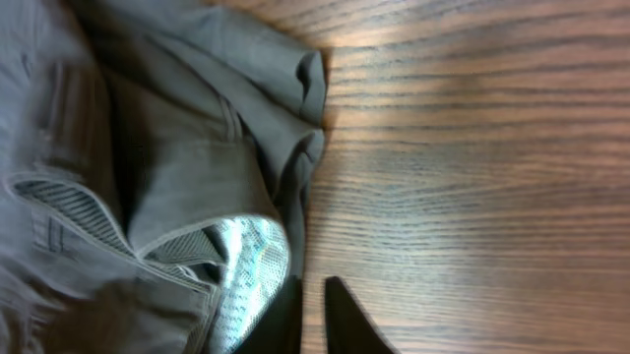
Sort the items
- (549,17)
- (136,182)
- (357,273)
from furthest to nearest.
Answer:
(357,273) > (136,182) > (549,17)

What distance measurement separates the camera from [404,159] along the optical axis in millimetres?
153

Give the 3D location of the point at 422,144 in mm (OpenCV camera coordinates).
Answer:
(51, -15, 147)

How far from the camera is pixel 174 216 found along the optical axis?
133 mm

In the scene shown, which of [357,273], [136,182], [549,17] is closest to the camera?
[549,17]

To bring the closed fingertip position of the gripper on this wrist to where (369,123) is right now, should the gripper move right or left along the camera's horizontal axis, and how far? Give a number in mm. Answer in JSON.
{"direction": "right", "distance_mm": 27}

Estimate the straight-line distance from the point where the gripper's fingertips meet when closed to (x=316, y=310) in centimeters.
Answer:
12.8

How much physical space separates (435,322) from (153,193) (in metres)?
0.17

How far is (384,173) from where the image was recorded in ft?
0.52

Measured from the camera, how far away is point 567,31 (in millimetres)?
115

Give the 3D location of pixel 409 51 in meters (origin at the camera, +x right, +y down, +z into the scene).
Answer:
(0.041, -0.052, 0.134)

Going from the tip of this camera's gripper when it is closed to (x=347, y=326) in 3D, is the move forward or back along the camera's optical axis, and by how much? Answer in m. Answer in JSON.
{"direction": "back", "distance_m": 0.032}

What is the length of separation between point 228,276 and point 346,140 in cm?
10.7

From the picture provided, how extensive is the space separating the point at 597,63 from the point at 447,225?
3.42 inches

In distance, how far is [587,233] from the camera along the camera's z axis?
0.457ft

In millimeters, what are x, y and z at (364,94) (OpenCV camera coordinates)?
(24, -37, 147)

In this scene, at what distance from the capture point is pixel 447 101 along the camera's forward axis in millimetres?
137

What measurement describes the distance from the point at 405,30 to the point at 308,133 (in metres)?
0.06

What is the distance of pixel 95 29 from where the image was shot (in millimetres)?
166

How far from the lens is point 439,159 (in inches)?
5.81

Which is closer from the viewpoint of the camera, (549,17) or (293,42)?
(549,17)

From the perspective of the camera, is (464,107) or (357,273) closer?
(464,107)

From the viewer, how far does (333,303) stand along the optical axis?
0.239ft

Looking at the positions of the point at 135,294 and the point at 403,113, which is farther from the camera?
the point at 135,294

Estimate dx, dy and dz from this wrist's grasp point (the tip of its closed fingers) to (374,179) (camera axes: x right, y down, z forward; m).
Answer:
(0.032, -0.033, 0.067)

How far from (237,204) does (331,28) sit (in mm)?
87

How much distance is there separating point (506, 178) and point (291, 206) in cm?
10.3
